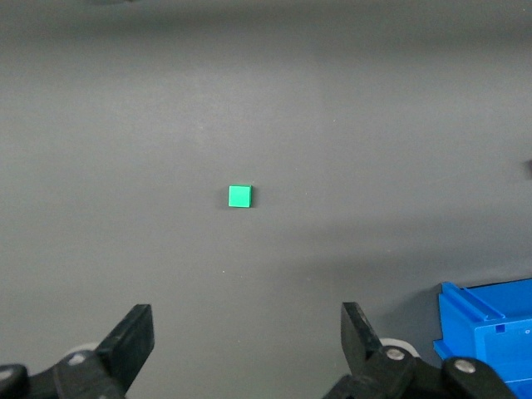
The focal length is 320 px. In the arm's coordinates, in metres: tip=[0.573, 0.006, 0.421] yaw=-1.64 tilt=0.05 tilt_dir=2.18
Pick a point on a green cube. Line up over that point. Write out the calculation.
Green cube: pixel (238, 193)
Going straight down, the gripper lands at: (271, 209)
Error right in the picture: about -0.056 m
Error up in the picture: about 0.032 m
Picture right, in the arm's axes = (cos(yaw), sin(yaw)) = (cos(-1.64), sin(-1.64)) = (-0.069, -0.998)
Picture up, in the arm's axes = (-sin(yaw), cos(yaw)) = (0.998, -0.069)
Move = error right * picture right + error up * picture up = -0.056 * (-0.069, -0.998) + 0.032 * (0.998, -0.069) = (0.036, 0.054) m
Target = tip + move = (0.573, 0.006) + (0.036, 0.054) = (0.609, 0.060) m
Length of the move = sqrt(0.036^2 + 0.054^2) = 0.065 m
Lined up to begin with (within 0.02 m)? 0.065 >= 0.02, so no
